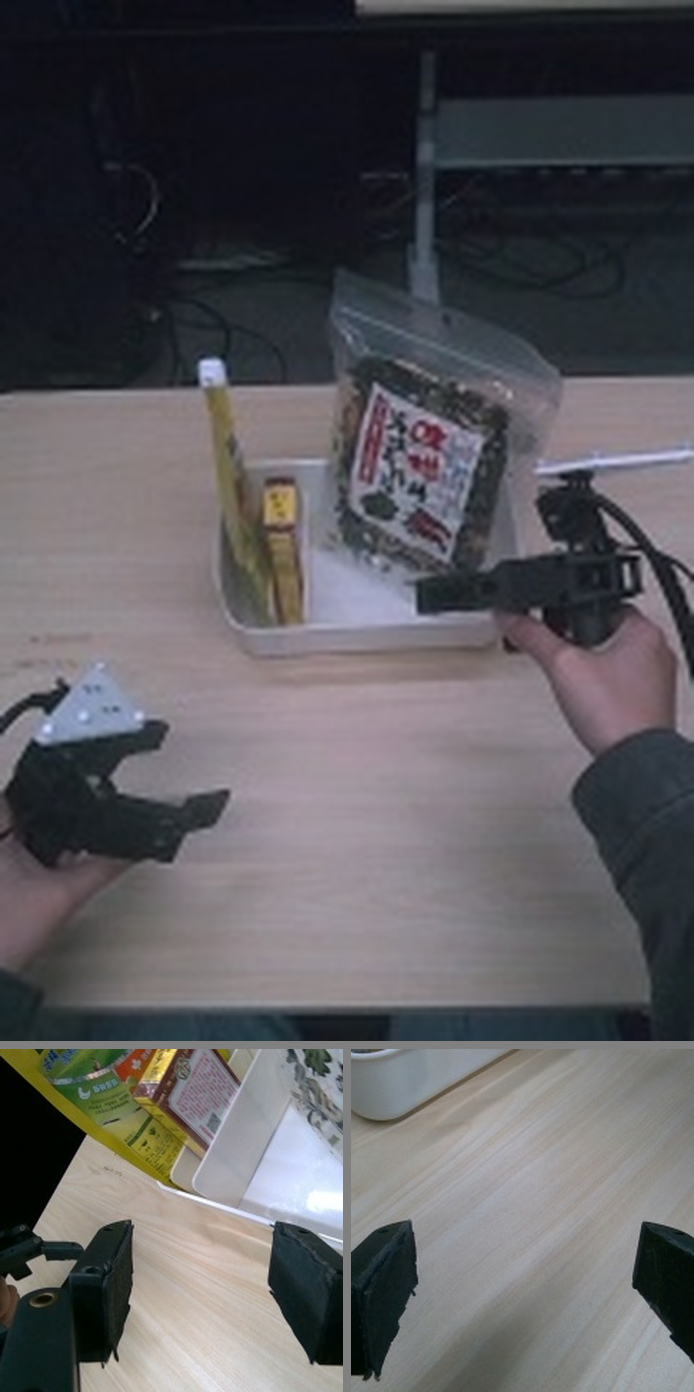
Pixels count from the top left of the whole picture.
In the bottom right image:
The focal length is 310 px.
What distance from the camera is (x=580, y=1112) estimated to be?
22.3 cm

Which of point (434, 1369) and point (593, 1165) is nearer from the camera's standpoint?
point (434, 1369)

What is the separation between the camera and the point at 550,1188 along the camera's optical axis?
186mm

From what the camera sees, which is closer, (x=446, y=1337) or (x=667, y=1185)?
(x=446, y=1337)

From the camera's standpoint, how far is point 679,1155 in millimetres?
217

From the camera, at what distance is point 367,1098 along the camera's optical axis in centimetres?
16.5

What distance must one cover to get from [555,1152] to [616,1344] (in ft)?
0.381

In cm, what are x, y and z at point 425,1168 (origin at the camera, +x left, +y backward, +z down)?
(5.7, -17.8, -3.1)

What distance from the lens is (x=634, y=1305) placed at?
0.159 metres

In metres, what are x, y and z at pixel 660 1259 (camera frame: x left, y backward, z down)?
(-0.038, -0.088, 0.011)

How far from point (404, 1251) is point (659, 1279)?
0.071m

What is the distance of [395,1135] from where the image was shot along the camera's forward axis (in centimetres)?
18.6

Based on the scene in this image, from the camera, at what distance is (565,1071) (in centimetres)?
24.4

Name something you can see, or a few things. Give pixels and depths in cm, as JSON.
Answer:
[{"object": "white tray", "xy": [383, 1092], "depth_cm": 16.4}]

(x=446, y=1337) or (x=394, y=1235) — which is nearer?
(x=394, y=1235)

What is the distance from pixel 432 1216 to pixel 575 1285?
8.3 cm

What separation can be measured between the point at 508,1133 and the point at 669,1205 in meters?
0.108

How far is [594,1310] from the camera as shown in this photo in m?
0.154
